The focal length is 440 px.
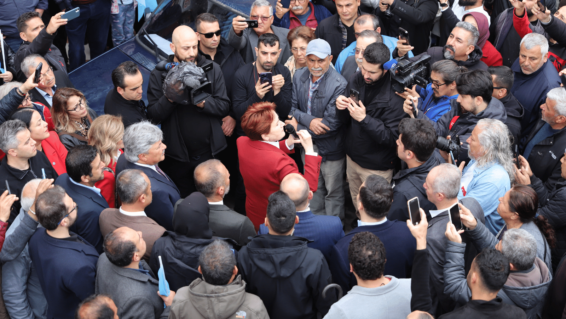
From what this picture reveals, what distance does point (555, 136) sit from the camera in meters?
4.11

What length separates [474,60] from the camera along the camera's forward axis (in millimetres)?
4887

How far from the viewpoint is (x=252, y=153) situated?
12.8 feet

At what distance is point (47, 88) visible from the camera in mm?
4750

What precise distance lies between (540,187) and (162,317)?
3272 mm

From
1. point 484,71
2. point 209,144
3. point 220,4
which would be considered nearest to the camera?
point 484,71

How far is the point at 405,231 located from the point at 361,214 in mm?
322

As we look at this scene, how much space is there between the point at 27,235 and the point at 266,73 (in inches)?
104

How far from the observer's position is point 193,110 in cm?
462

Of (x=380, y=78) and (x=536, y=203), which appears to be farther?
(x=380, y=78)

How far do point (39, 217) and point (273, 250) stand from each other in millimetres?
1563

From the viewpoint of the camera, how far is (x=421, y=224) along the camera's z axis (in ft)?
9.09

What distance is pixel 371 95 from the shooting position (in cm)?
445

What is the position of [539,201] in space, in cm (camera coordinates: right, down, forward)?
(224, 36, 385)

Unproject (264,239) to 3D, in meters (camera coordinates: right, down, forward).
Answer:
(-0.12, 0.51, 2.81)

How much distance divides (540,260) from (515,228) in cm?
27

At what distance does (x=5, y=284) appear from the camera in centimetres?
314

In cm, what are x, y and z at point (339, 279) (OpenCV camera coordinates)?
(40, 84, 310)

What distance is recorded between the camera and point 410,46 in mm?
5039

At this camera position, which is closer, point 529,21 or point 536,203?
point 536,203

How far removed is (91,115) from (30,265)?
193cm

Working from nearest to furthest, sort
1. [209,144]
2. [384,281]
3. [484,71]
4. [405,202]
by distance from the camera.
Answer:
1. [384,281]
2. [405,202]
3. [484,71]
4. [209,144]

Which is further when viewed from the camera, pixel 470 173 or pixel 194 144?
pixel 194 144
